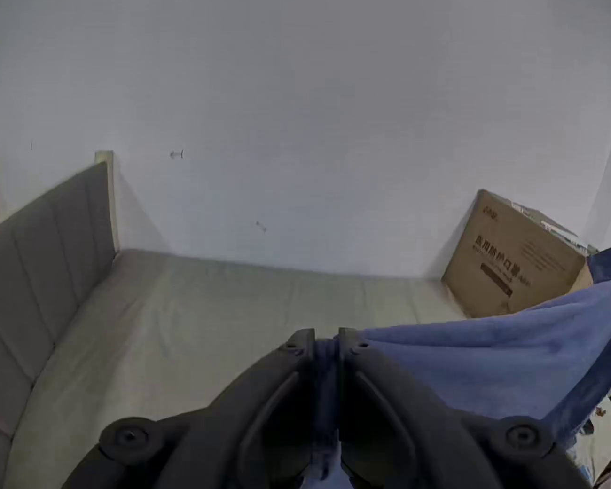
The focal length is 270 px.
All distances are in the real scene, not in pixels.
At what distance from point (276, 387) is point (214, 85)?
891 mm

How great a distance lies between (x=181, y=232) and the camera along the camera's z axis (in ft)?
3.15

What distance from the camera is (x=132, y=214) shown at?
2.929 ft

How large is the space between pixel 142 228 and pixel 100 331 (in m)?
0.46

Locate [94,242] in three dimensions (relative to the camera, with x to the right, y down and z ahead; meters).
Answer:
(-0.704, 0.009, 0.716)

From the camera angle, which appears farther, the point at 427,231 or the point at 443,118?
the point at 427,231

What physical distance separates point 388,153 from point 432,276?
0.69 metres

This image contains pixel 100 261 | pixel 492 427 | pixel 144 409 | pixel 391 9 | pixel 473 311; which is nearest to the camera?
pixel 492 427

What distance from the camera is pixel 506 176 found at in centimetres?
99.7

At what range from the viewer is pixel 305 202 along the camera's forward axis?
0.96 meters

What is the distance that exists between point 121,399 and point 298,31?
1118 mm

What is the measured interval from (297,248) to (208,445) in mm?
1004

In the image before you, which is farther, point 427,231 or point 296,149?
point 427,231

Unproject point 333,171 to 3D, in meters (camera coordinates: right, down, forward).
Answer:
(0.098, -0.259, 0.918)

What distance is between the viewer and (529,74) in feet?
2.44

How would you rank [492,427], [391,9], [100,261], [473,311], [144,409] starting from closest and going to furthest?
[492,427] < [144,409] < [391,9] < [100,261] < [473,311]

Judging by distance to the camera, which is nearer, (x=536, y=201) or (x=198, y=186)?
(x=198, y=186)

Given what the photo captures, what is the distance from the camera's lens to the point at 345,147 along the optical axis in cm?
87.9

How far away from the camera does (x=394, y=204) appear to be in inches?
39.86

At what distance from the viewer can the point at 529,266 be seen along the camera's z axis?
0.75 metres

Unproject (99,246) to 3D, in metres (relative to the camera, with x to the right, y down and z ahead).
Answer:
(-0.715, 0.023, 0.759)

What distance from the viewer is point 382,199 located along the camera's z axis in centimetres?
99.4

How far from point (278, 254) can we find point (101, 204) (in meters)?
0.69
